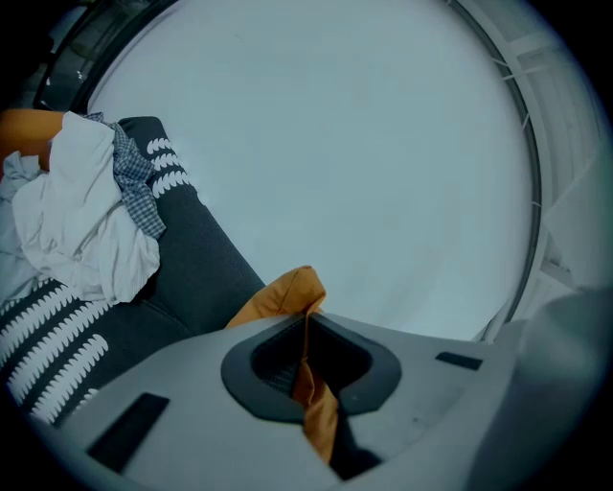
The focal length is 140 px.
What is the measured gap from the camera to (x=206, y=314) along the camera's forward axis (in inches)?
13.03

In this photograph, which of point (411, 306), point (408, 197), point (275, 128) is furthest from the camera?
point (411, 306)

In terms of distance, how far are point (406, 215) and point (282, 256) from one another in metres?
0.397

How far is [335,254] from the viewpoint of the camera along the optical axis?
0.416m

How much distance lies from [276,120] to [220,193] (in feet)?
0.794

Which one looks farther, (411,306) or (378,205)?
(411,306)

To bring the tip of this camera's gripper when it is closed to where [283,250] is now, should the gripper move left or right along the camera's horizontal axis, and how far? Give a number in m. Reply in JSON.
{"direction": "left", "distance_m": 0.072}

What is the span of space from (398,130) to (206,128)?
0.545m

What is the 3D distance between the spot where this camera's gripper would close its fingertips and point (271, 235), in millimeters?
308

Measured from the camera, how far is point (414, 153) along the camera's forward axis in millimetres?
329

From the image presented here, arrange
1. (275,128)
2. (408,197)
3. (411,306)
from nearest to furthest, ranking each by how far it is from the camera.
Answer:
(275,128), (408,197), (411,306)

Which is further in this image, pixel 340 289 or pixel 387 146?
pixel 340 289

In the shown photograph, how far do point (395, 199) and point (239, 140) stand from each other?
458mm

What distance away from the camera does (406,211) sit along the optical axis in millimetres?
382

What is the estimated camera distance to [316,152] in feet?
1.087

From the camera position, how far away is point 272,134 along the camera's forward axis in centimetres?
31.2

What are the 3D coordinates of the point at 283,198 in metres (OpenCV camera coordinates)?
(-0.057, -0.118, 0.363)

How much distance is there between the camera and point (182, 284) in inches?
11.82

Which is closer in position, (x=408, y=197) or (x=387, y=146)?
(x=387, y=146)

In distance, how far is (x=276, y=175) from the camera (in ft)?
1.130

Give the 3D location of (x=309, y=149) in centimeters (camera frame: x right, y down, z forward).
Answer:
(1.0, -24.1, 32.8)

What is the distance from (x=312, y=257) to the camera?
41.5 cm

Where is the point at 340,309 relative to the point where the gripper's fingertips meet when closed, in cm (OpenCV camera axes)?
(11.5, 17.8, 37.0)

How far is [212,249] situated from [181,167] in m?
0.251

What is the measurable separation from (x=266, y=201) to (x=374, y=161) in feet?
1.025

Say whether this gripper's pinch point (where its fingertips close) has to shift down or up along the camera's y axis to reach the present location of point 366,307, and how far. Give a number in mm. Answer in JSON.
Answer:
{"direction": "down", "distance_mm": 179}

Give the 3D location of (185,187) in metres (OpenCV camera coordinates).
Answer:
(-0.310, -0.146, 0.295)
